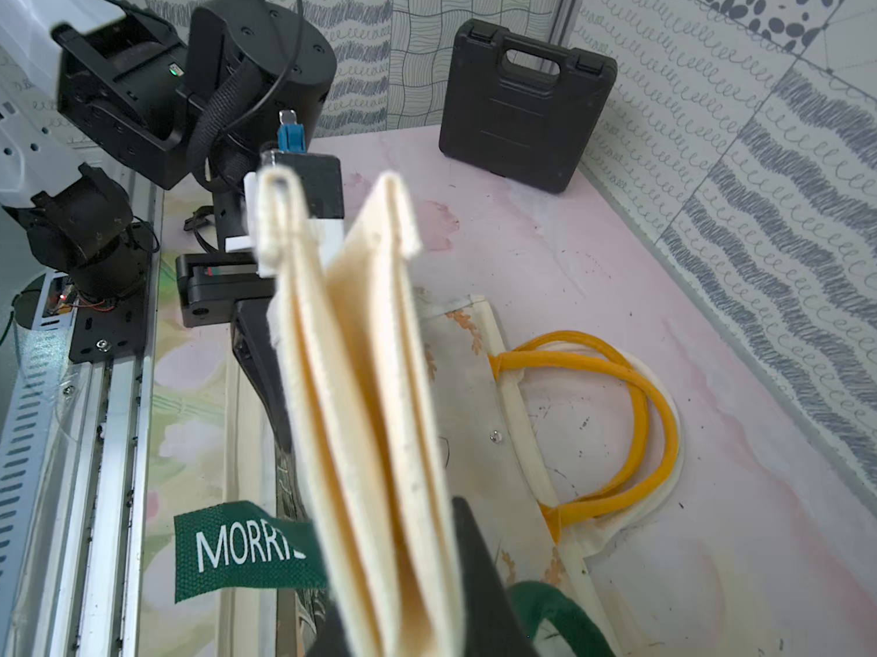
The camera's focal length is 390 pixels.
Not the length, the width: how wide is the black case? Tell me briefly.
Measured across, the black case comes to 23 cm.

Along the viewing direction, how far away is the black case? Tell me briefly.
The estimated depth of the black case from the camera is 60 cm.

